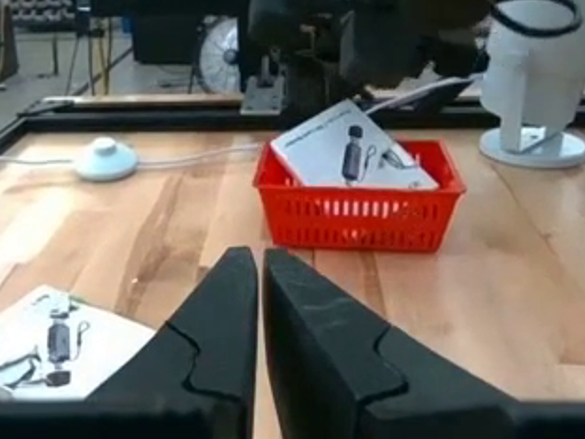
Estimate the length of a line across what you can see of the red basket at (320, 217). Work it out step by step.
Real size ≈ 15.0 cm
Edges: (262, 195), (459, 195)
Size in the image = 459 - 262 = 197 px
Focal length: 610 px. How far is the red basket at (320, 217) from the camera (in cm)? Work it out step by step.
Depth = focal length × real size / size in the image = 610 × 15.0 / 197 = 46.4 cm
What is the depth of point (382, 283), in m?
0.45
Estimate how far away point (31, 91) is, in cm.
357.0
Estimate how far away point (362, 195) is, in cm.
47.3
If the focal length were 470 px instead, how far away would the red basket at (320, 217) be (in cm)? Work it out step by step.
Depth = focal length × real size / size in the image = 470 × 15.0 / 197 = 35.8 cm
